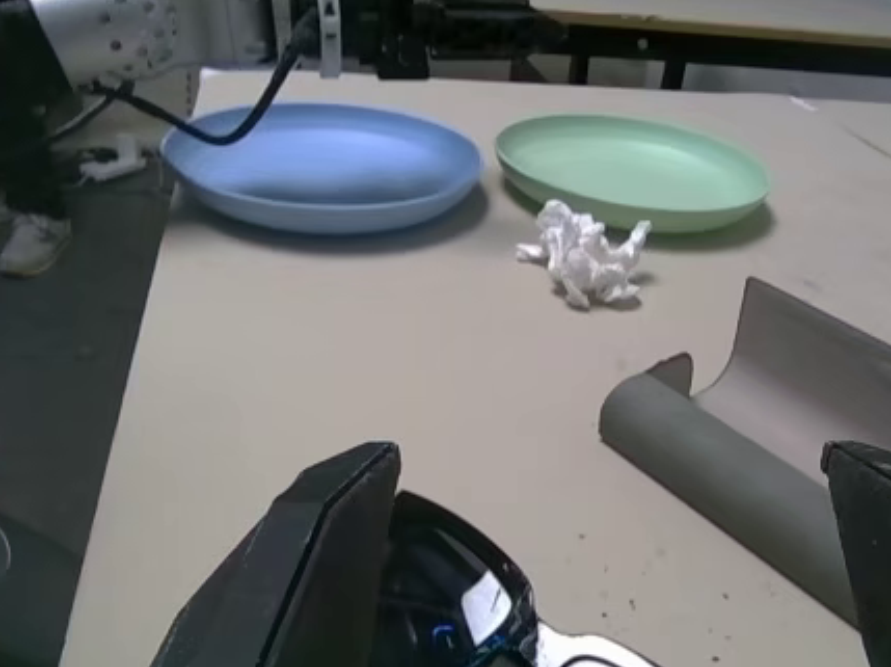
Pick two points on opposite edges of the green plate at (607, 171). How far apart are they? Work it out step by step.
True span ≈ 17.8 cm
Opposite edges: (501, 160), (770, 188)
Span in pixels = √((770 − 501)² + (188 − 160)²) = 270 px
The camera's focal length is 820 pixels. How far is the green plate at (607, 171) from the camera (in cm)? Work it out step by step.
Depth = focal length × true span / span in pixels = 820 × 17.8 / 270 = 54.1 cm
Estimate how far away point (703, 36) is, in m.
1.23
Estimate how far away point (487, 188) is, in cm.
53.2
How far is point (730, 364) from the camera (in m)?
0.36
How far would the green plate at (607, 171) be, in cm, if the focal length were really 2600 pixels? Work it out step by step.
Depth = focal length × true span / span in pixels = 2600 × 17.8 / 270 = 171.4 cm
